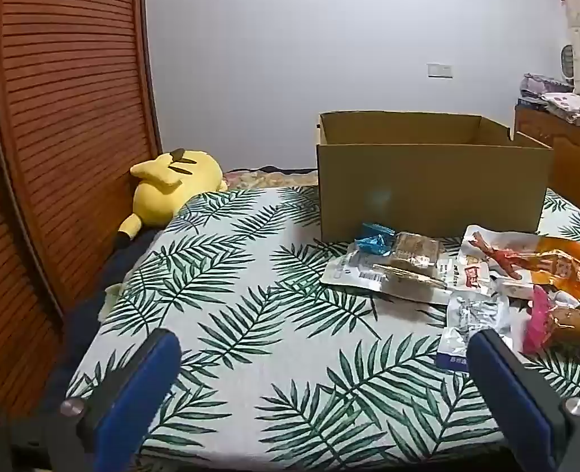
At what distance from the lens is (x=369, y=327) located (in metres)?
0.286

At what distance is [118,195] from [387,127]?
0.796m

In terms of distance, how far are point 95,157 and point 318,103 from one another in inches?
59.66

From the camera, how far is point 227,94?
6.632ft

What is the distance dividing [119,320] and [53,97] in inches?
25.54

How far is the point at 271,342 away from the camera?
0.282 meters

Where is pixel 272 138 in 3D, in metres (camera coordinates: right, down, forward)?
(-0.116, -0.622, 2.151)

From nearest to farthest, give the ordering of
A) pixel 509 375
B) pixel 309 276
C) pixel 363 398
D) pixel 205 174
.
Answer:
pixel 509 375 < pixel 363 398 < pixel 309 276 < pixel 205 174

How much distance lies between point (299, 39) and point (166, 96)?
0.921 meters

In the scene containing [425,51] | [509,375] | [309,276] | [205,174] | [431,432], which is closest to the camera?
[509,375]

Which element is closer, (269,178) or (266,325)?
(266,325)

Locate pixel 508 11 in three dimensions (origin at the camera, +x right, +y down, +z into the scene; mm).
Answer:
(1398, -1495, 1585)

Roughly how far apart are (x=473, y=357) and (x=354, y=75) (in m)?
2.116

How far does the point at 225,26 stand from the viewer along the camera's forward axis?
1.809 meters

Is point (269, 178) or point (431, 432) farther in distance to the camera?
point (269, 178)

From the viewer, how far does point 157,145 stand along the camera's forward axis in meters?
1.219

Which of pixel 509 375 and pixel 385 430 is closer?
pixel 509 375

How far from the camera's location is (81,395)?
22.7 centimetres

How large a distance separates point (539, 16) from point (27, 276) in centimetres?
291.5

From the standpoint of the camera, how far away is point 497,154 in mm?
344

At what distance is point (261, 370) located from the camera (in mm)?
254

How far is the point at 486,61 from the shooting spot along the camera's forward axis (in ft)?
5.862

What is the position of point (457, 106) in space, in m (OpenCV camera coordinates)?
(1.084, -0.852, 1.968)
